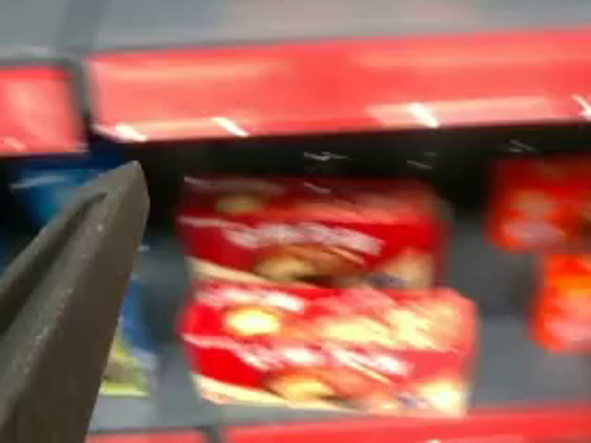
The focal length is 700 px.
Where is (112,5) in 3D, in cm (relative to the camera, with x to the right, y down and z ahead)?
(-9.0, -10.8, 35.9)

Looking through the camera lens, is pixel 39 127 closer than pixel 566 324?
Yes

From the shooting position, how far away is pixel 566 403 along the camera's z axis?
0.605 metres

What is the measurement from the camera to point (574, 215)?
0.644 meters

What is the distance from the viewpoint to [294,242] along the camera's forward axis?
61.1cm

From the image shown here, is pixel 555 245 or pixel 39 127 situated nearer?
pixel 39 127

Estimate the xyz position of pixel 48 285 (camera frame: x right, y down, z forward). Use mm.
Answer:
(-33, 9, 98)

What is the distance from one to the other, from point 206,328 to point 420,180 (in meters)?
0.229

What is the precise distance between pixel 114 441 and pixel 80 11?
0.407 metres

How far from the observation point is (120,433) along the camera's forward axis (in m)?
0.624

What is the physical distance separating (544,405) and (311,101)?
0.391m

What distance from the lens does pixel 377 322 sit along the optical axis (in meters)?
0.578

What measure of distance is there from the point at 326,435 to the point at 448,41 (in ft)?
1.335

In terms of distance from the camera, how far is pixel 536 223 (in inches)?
25.90

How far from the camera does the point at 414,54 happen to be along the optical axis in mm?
350

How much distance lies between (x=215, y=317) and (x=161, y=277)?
0.381 feet

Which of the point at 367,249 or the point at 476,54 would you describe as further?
the point at 367,249

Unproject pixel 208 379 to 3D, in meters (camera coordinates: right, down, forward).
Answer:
(-0.071, 0.134, 0.610)

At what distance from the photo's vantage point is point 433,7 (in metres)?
0.356

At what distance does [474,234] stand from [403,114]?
0.365 meters

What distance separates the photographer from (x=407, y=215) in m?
0.596
